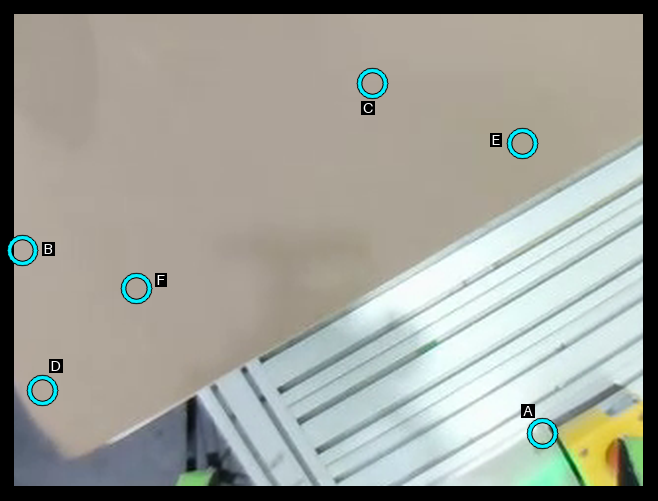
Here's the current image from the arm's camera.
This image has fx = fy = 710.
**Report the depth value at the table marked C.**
Roughly 43.2cm.

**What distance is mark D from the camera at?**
Roughly 43.8cm.

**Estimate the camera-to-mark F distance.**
Roughly 43.6cm.

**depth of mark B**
Roughly 43.4cm.

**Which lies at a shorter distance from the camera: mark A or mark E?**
Mark E.

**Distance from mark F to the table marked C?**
Roughly 19.3cm.

